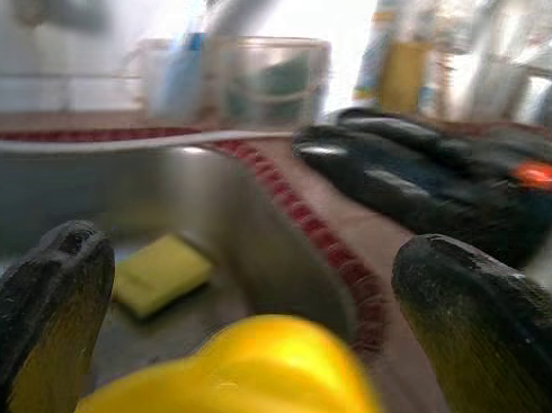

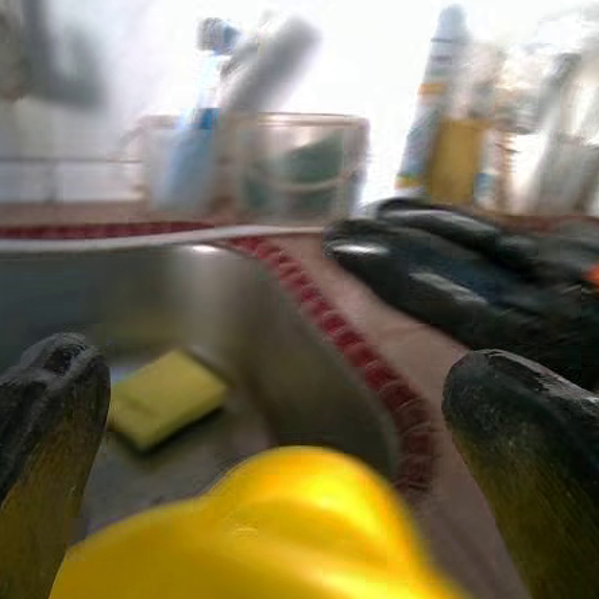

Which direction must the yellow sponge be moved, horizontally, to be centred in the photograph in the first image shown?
right
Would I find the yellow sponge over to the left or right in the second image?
left
